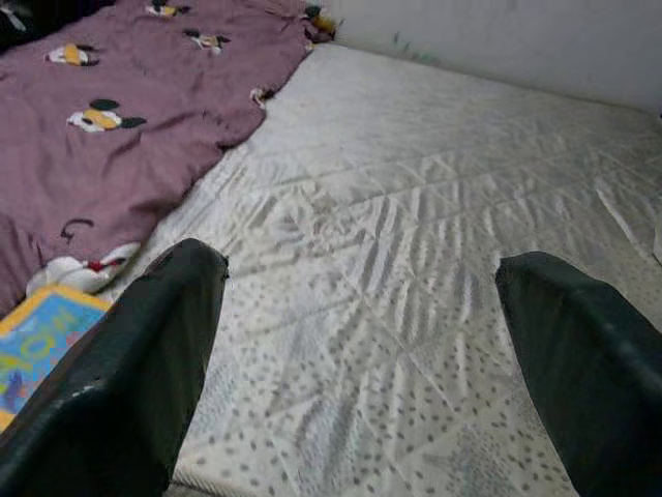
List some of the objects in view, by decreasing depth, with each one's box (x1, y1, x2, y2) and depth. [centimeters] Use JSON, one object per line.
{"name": "purple blanket", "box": [0, 0, 314, 317], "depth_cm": 82.7}
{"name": "white quilted mattress", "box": [104, 46, 662, 497], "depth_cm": 52.7}
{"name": "colorful children's book", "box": [0, 286, 110, 432], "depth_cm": 46.7}

